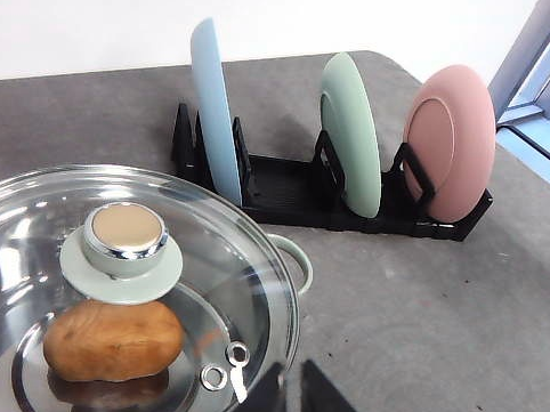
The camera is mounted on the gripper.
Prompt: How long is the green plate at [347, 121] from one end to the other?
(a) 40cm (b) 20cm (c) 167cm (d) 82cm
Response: b

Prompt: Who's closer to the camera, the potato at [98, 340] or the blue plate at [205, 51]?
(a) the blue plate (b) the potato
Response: b

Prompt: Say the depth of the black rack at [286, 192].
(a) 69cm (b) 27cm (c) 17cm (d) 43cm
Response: a

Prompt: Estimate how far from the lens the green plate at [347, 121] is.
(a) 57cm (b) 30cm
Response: a

